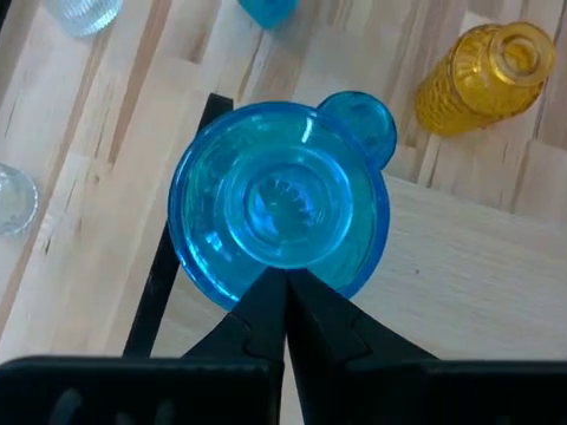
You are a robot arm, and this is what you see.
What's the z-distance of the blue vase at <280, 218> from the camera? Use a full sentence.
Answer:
The range from the camera to the blue vase at <280, 218> is 121 millimeters.
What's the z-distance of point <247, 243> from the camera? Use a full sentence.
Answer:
The range from the camera to point <247, 243> is 119 millimeters.
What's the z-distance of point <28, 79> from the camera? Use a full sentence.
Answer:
The range from the camera to point <28, 79> is 329 millimeters.
